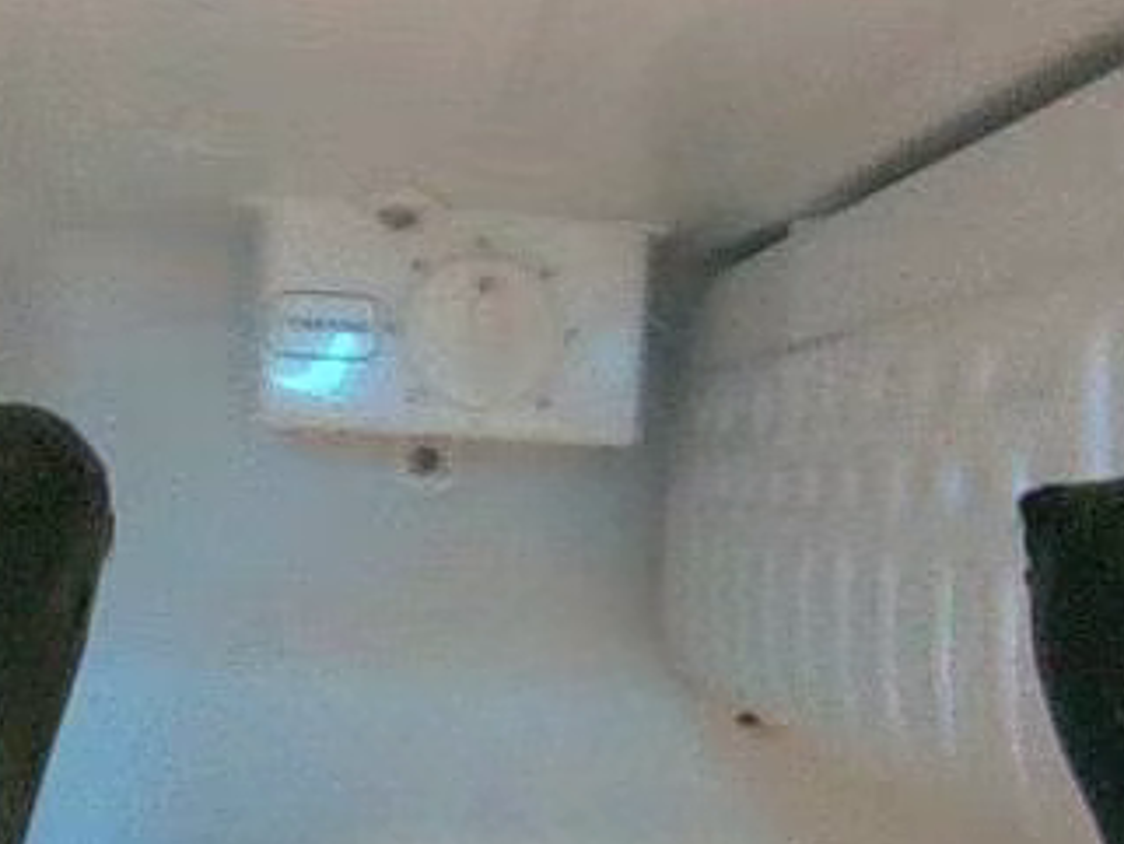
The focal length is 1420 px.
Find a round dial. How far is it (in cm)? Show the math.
Location: (488, 344)
Edges: (466, 255), (504, 408)
Size in pixels = √((504 − 466)² + (408 − 255)²) = 158 px
Real size ≈ 3.2 cm
Distance from the camera = focal length × real size / size in pixels = 1420 × 3.2 / 158 = 28.8 cm
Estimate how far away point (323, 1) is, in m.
0.192
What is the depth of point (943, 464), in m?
0.192
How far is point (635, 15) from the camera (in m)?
0.188
